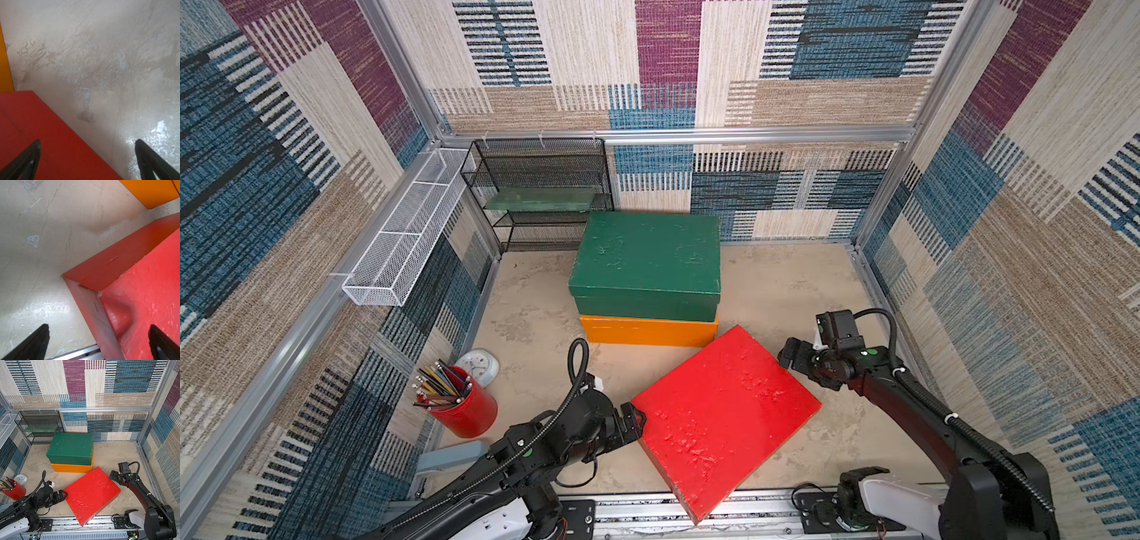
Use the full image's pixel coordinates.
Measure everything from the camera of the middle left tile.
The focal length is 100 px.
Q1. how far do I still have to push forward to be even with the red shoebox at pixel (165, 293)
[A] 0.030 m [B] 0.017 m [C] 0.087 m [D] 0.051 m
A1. D

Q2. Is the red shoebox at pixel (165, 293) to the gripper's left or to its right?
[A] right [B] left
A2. A

